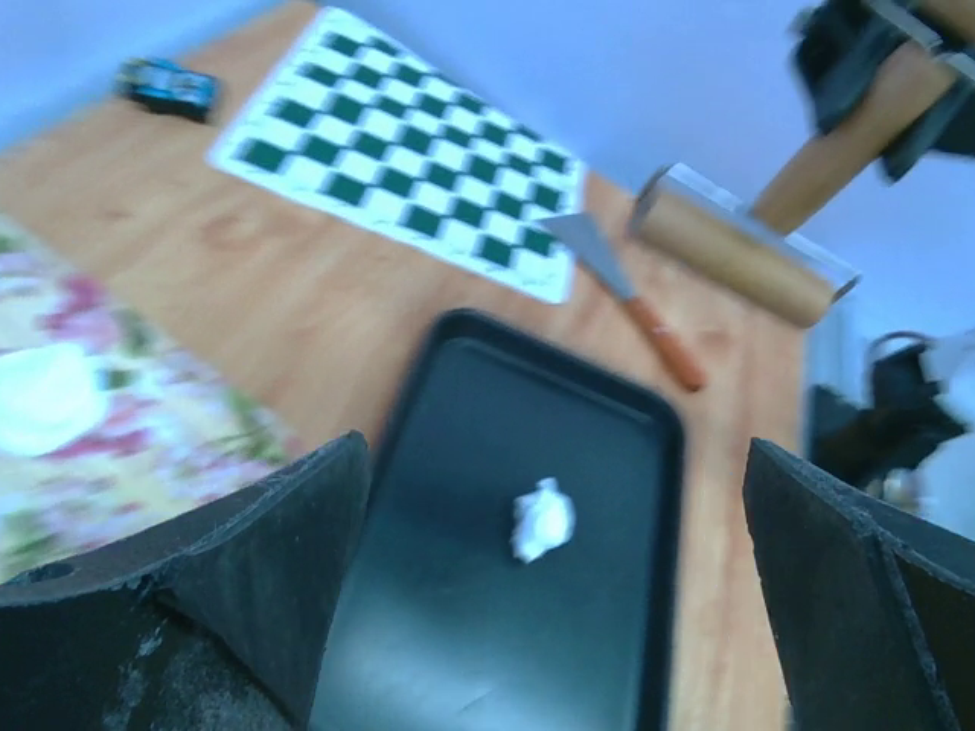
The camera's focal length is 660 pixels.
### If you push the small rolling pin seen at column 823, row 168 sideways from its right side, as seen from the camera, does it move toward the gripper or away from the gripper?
toward the gripper

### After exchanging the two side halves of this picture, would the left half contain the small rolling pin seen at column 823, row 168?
yes

